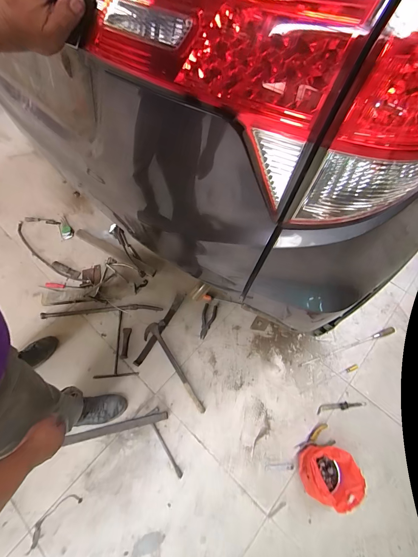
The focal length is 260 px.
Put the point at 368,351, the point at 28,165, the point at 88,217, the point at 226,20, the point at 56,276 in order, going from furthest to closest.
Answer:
the point at 28,165
the point at 88,217
the point at 56,276
the point at 368,351
the point at 226,20

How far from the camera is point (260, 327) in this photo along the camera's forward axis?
906mm

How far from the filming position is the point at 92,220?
59.33 inches

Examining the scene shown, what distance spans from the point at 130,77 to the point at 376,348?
1343 mm

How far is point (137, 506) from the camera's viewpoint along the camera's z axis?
0.94 meters

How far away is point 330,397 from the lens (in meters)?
1.09

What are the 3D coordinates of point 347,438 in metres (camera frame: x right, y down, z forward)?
(0.539, 0.622, 1.015)

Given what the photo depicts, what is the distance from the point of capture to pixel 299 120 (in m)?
0.30

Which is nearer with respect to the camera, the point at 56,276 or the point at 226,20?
the point at 226,20

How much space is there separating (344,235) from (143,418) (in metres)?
1.02

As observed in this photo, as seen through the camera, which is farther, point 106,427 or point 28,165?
point 28,165

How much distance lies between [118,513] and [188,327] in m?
0.71

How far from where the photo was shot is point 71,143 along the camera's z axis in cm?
58.8

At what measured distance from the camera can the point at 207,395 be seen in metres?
1.10

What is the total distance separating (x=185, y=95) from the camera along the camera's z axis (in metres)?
0.33

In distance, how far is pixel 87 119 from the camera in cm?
50.2

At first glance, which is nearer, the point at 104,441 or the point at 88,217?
the point at 104,441

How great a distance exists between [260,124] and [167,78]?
13.2 cm

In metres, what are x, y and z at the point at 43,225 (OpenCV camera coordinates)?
(-0.939, -0.302, 1.485)

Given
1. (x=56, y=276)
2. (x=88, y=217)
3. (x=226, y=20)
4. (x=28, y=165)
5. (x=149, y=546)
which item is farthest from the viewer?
(x=28, y=165)

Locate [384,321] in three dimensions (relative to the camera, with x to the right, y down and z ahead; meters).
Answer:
(0.833, 0.205, 1.241)

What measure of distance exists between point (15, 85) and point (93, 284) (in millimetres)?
860

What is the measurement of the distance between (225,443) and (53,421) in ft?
2.28
